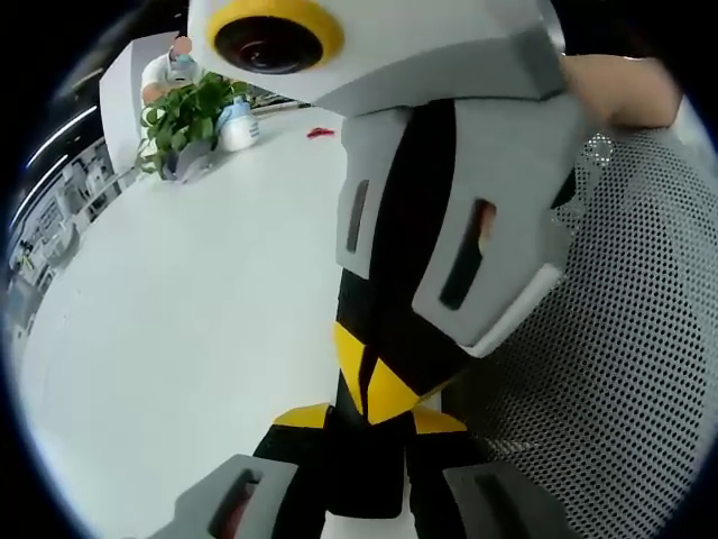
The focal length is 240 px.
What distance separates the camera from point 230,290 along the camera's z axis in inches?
7.69

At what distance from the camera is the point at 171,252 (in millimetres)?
232

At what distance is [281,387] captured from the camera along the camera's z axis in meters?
0.14

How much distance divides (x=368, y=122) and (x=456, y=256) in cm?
6.1

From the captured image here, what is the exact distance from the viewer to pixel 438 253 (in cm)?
6.5

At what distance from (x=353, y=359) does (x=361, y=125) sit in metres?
0.10

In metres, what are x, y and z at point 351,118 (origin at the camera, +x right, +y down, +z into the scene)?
(-0.008, -0.068, 0.080)

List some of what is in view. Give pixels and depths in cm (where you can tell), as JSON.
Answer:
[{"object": "grey mesh chair seat", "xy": [629, 348]}, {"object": "potted green plant", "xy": [185, 118]}, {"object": "white bottle", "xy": [239, 126], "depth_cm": 45.2}]

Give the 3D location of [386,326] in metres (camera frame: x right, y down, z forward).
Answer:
(0.006, 0.017, 0.092)

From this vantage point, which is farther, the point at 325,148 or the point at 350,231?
the point at 325,148

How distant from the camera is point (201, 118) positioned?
364mm

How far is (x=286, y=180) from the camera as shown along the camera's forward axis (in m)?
0.34

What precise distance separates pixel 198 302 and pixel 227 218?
0.469ft

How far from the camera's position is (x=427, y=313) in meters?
0.07

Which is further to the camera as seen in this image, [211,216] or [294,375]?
[211,216]

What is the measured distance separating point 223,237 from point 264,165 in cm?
23.2

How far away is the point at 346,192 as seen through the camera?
100 mm

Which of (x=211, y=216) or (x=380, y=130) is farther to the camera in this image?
(x=211, y=216)
